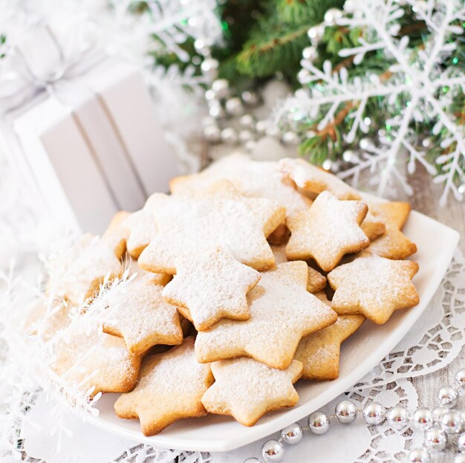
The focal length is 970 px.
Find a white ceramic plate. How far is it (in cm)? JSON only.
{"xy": [311, 391], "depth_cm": 52.9}
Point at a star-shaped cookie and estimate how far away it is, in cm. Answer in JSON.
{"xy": [270, 321], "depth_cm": 52.9}
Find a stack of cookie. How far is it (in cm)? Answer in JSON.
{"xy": [225, 291], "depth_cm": 53.3}
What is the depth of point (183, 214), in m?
0.589
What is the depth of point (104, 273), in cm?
59.1
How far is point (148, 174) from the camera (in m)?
0.736
